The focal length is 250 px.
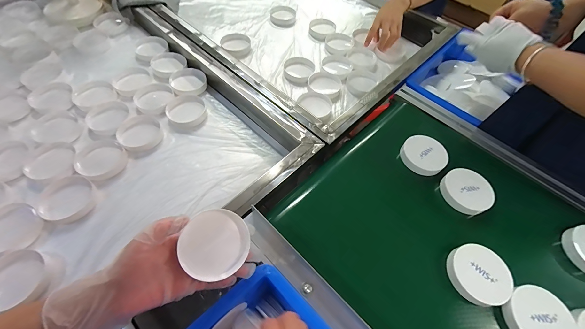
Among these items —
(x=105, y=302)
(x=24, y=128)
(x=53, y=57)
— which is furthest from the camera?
(x=53, y=57)

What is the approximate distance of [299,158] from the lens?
0.44 m

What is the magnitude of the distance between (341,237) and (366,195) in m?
0.09

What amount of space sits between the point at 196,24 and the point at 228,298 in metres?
0.69

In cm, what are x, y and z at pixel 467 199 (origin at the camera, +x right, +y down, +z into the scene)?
(28.9, 5.7, 41.5)

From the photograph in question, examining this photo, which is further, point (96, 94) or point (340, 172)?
point (96, 94)

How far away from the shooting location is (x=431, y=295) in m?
0.40

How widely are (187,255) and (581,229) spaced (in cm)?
57.4

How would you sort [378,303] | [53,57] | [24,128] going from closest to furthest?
[378,303] → [24,128] → [53,57]

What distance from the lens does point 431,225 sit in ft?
1.42

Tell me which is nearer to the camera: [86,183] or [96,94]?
[86,183]

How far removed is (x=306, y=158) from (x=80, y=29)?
70.3cm

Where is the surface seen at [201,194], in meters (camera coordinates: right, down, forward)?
(-0.155, 0.052, 0.430)

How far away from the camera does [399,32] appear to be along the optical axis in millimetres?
669

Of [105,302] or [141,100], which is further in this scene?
[141,100]

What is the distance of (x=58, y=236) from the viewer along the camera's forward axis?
38.2 centimetres

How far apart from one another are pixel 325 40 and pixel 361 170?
0.42 meters

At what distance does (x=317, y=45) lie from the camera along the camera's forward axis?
0.69m

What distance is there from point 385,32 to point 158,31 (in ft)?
1.92

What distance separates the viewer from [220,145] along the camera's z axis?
1.616 ft

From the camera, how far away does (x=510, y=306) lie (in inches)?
12.93

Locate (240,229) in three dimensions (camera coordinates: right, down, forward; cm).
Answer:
(-6.1, 7.6, 29.2)

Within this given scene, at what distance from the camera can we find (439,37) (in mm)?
679
